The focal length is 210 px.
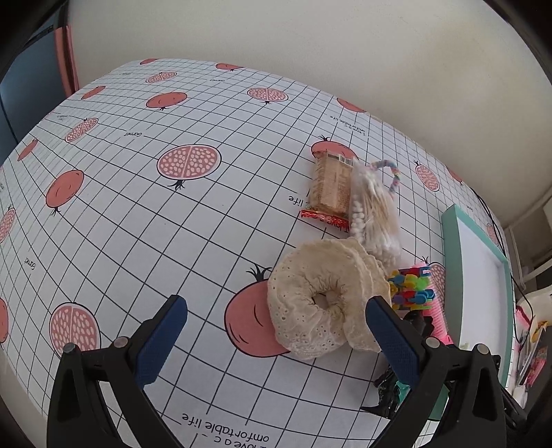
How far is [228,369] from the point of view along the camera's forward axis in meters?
0.13

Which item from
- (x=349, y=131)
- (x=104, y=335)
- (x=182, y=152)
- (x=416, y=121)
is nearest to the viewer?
(x=104, y=335)

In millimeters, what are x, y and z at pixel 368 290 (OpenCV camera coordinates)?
(57, 33, 118)

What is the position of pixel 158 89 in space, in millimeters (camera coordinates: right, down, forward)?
(-223, -283, 287)

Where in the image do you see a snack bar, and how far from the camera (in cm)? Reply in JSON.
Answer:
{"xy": [329, 186], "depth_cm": 19.6}

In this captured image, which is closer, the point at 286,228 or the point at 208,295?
the point at 208,295

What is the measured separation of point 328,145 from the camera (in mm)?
271

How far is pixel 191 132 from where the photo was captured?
0.23 m

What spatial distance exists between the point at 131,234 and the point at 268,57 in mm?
508

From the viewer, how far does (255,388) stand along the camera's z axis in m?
0.13

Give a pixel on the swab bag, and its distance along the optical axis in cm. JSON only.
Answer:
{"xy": [373, 210], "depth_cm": 17.5}

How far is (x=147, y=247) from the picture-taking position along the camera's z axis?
159mm

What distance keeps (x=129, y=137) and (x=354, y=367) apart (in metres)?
0.37

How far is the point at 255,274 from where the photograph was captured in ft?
0.55

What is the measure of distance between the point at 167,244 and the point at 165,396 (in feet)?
0.41

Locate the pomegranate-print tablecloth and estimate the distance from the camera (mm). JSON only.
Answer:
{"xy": [137, 207], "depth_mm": 174}

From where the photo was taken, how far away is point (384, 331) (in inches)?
3.24

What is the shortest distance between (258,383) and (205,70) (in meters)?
0.55

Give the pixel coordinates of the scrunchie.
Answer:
(321,300)

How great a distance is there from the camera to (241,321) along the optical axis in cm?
14.8

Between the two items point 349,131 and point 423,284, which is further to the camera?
point 349,131
